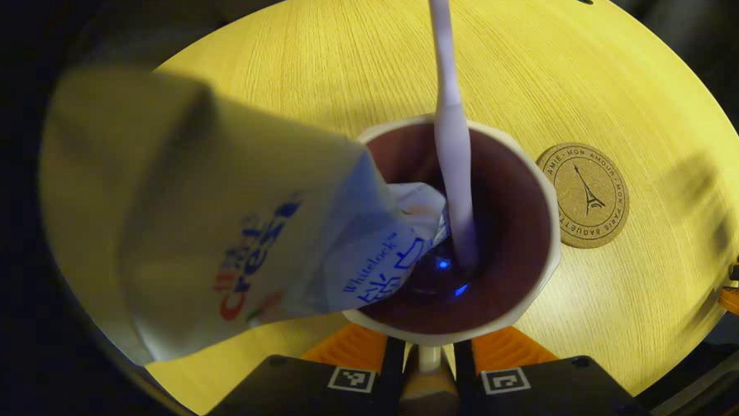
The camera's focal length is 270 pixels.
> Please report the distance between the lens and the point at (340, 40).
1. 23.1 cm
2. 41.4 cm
1. 23.1 cm
